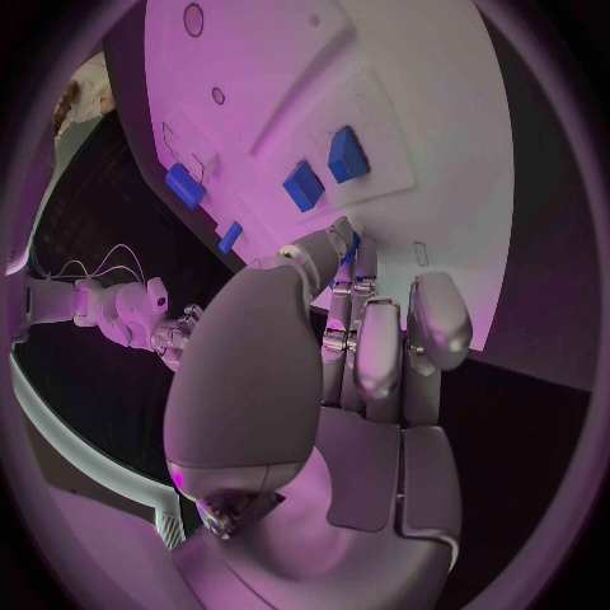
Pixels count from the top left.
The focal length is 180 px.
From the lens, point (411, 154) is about 64mm away.
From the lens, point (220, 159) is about 145mm away.
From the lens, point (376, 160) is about 74mm away.
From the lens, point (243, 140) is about 104mm away.
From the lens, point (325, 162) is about 90mm away.
